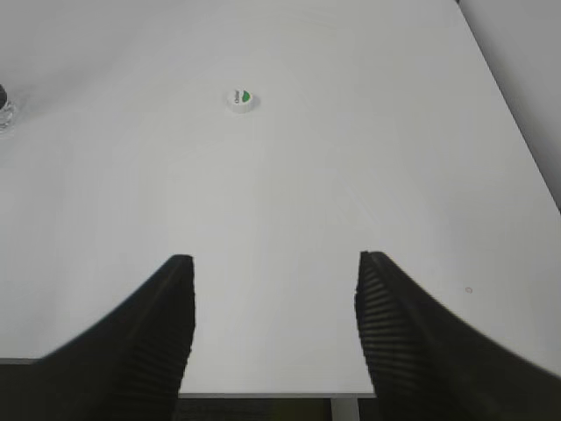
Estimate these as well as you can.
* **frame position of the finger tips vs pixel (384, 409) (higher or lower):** Higher
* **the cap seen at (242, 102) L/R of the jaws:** Left
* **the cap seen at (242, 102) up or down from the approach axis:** Down
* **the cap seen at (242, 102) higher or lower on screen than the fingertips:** Higher
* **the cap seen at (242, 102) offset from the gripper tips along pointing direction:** 41 cm
